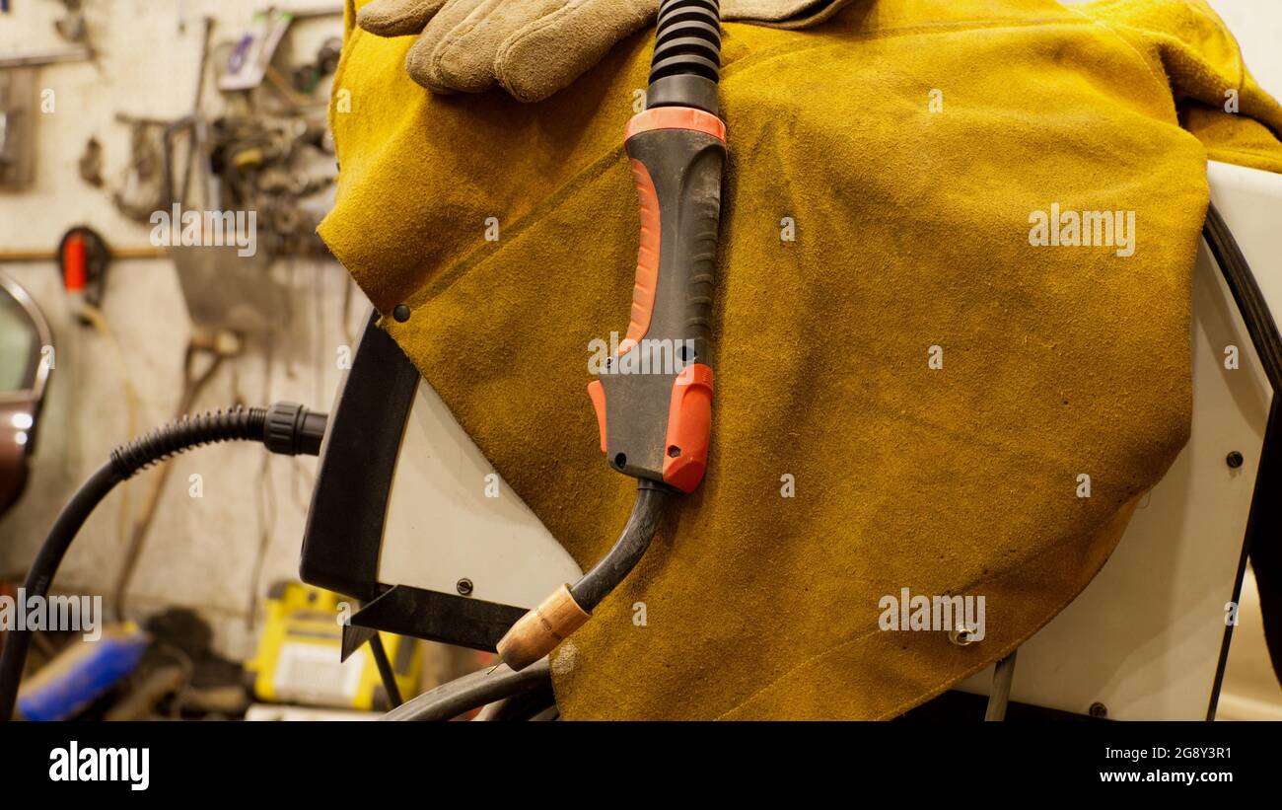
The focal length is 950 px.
breadth of the coiled black cable at pixel (188, 437):
2 cm
distance from the coiled black cable at pixel (188, 437) to the black rubber grip at pixel (667, 300):
34 cm
farther item, the black rubber hose at pixel (473, 693) vs the coiled black cable at pixel (188, 437):
the coiled black cable
width of the black rubber hose at pixel (473, 693) in scene:
2 cm
